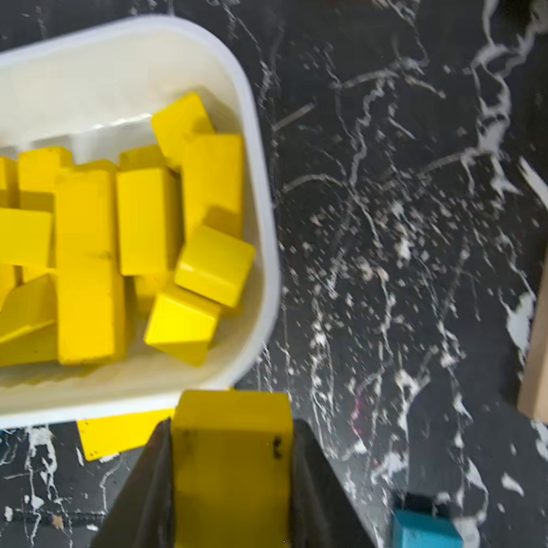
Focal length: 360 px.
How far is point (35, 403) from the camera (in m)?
0.168
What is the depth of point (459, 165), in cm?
20.5
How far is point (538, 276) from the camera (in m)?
0.195
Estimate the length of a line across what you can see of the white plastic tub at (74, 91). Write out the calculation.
Actual size ≈ 16.5 cm
Opposite edges: (4, 53), (54, 421)
Size in the image = √((54 - 4)² + (421 - 53)²) = 371 px
